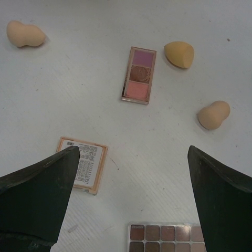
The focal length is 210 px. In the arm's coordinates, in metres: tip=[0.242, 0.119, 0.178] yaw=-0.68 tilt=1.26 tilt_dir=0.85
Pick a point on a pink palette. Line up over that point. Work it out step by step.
Pink palette: pixel (138, 75)
Going straight down, the gripper lands at: (124, 180)
Gap right in the picture ≈ 0.016 m
Gap up in the picture ≈ 0.175 m
Picture right, in the arm's axes = (cos(yaw), sin(yaw)) = (cos(-0.68), sin(-0.68)) = (0.778, -0.629)
Picture up, in the arm's axes = (-sin(yaw), cos(yaw)) = (0.629, 0.778)
Move = gap right * picture right + gap up * picture up = 0.016 * (0.778, -0.629) + 0.175 * (0.629, 0.778) = (0.123, 0.126) m
Target = tip + move = (0.242, 0.119) + (0.123, 0.126) = (0.365, 0.245) m
Distance to move = sqrt(0.123^2 + 0.126^2) = 0.176 m
Lined up before moving (within 0.02 m)? 0.176 >= 0.02, so no
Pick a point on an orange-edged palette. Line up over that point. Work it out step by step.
Orange-edged palette: pixel (84, 164)
Going straight down, the gripper lands at: (124, 180)
Gap right in the picture ≈ -0.059 m
Gap up in the picture ≈ 0.020 m
Picture right, in the arm's axes = (cos(yaw), sin(yaw)) = (cos(-0.68), sin(-0.68)) = (0.778, -0.629)
Picture up, in the arm's axes = (-sin(yaw), cos(yaw)) = (0.629, 0.778)
Move = gap right * picture right + gap up * picture up = -0.059 * (0.778, -0.629) + 0.020 * (0.629, 0.778) = (-0.033, 0.053) m
Target = tip + move = (0.242, 0.119) + (-0.033, 0.053) = (0.209, 0.172) m
Distance to move = sqrt((-0.033)^2 + 0.053^2) = 0.062 m
Lined up before moving (within 0.02 m)? 0.062 >= 0.02, so no
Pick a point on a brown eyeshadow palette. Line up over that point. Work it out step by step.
Brown eyeshadow palette: pixel (165, 238)
Going straight down, the gripper lands at: (124, 180)
Gap right in the picture ≈ 0.057 m
Gap up in the picture ≈ -0.076 m
Picture right, in the arm's axes = (cos(yaw), sin(yaw)) = (cos(-0.68), sin(-0.68)) = (0.778, -0.629)
Picture up, in the arm's axes = (-sin(yaw), cos(yaw)) = (0.629, 0.778)
Move = gap right * picture right + gap up * picture up = 0.057 * (0.778, -0.629) + (-0.076) * (0.629, 0.778) = (-0.003, -0.095) m
Target = tip + move = (0.242, 0.119) + (-0.003, -0.095) = (0.239, 0.024) m
Distance to move = sqrt((-0.003)^2 + (-0.095)^2) = 0.095 m
Lined up before moving (within 0.02 m)? 0.095 >= 0.02, so no
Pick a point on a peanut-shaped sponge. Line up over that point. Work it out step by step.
Peanut-shaped sponge: pixel (25, 33)
Going straight down, the gripper lands at: (124, 180)
Gap right in the picture ≈ -0.171 m
Gap up in the picture ≈ 0.226 m
Picture right, in the arm's axes = (cos(yaw), sin(yaw)) = (cos(-0.68), sin(-0.68)) = (0.778, -0.629)
Picture up, in the arm's axes = (-sin(yaw), cos(yaw)) = (0.629, 0.778)
Move = gap right * picture right + gap up * picture up = -0.171 * (0.778, -0.629) + 0.226 * (0.629, 0.778) = (0.009, 0.283) m
Target = tip + move = (0.242, 0.119) + (0.009, 0.283) = (0.251, 0.402) m
Distance to move = sqrt(0.009^2 + 0.283^2) = 0.283 m
Lined up before moving (within 0.02 m)? 0.283 >= 0.02, so no
